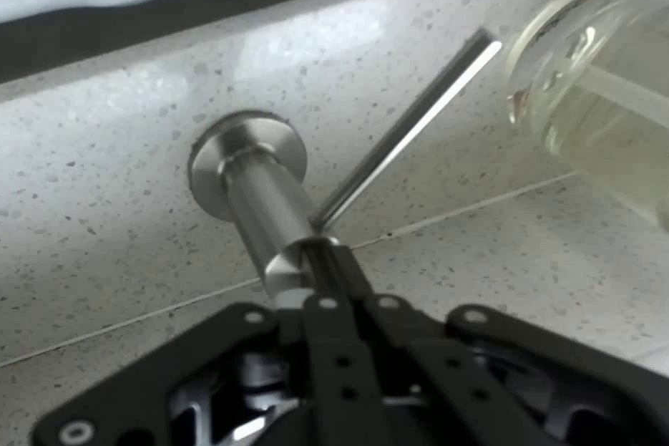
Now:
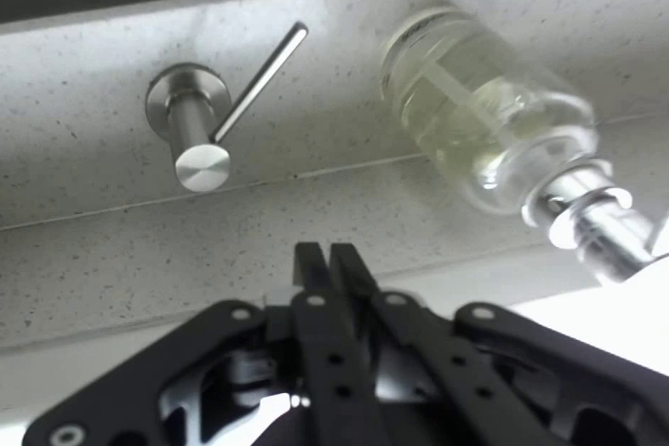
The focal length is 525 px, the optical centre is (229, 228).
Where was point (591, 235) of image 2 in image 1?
out of view
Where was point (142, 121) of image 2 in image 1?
[185, 198]
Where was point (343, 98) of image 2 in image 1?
[453, 126]
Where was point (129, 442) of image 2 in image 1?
on the gripper
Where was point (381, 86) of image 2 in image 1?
[510, 103]
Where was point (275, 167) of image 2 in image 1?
[364, 228]
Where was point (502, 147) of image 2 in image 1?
out of view
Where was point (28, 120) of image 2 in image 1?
[25, 222]
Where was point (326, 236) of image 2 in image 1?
hidden
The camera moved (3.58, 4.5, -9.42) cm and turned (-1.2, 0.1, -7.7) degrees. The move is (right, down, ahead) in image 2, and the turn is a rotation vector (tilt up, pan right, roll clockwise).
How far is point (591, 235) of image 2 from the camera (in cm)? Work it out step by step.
In image 1: out of view, so can't triangulate
Depth ≈ 20.3 cm
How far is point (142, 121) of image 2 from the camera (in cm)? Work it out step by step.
In image 1: (185, 198)
Lens distortion: small
With the camera's turn undone = (185, 198) rotated by (1.2, -0.1, 7.7) degrees = (189, 181)
Shift in y = 181 - 121 = 60 px
Pixels from centre = 181 - 228 = -47 px
Depth = (focal length * move down - pixels from centre * move ahead) / shift = (525 * 4.5 - (-47) * (-9.42)) / 60 = (2362.5 - 442.74) / 60 = 1919.76 / 60 = 32.0 cm
